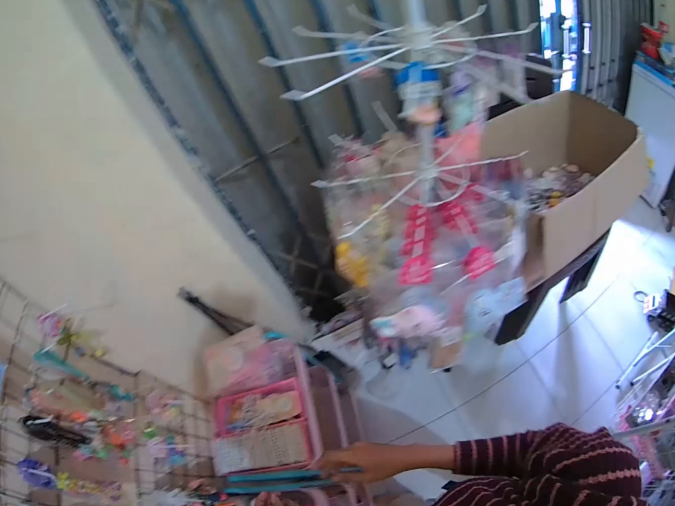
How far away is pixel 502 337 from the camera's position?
117.9 cm

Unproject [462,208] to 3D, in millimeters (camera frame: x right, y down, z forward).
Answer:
(205, -70, 480)

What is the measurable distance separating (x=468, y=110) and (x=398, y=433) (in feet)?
3.87

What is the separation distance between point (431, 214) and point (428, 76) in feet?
0.82

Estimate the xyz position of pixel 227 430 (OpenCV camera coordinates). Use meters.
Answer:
(-0.282, 0.478, 0.697)

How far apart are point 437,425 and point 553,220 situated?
3.058ft

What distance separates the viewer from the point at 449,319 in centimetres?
49.8

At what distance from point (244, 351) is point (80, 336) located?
1.397 feet

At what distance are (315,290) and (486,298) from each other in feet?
2.98

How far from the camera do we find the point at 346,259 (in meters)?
0.55

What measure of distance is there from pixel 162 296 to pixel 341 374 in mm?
829

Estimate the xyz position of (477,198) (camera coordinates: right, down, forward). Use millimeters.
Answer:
(239, -90, 487)

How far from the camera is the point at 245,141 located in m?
0.75

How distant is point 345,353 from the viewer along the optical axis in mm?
1254

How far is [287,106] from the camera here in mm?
758

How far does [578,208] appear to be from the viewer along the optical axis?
529 millimetres

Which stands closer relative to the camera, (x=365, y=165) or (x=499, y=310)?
(x=499, y=310)

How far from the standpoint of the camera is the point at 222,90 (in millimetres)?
631

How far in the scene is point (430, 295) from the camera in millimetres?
476
